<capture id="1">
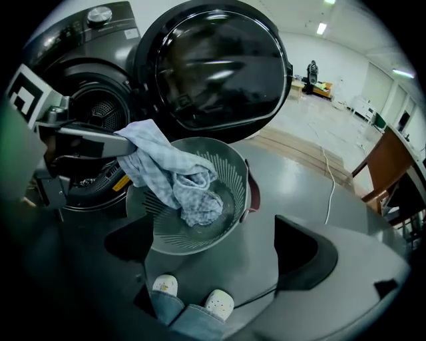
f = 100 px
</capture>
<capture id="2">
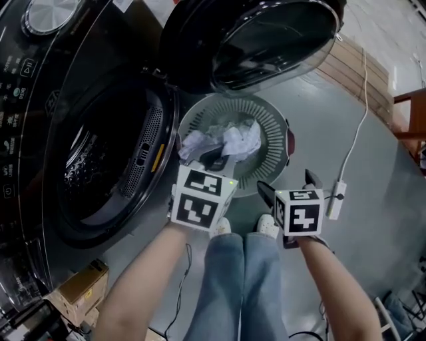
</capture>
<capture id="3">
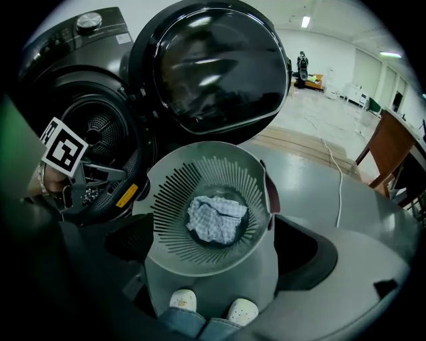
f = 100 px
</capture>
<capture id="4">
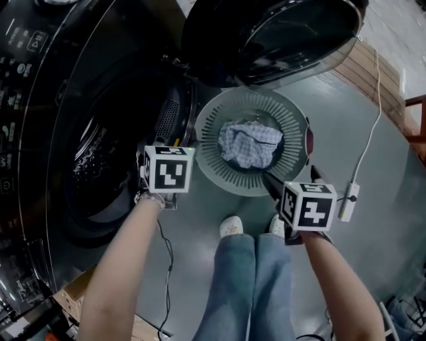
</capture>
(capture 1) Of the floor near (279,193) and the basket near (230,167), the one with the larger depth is the floor.
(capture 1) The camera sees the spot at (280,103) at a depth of 9.3 in.
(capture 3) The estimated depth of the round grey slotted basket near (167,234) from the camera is 10.9 in.
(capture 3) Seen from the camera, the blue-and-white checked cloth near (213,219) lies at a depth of 14.5 in.
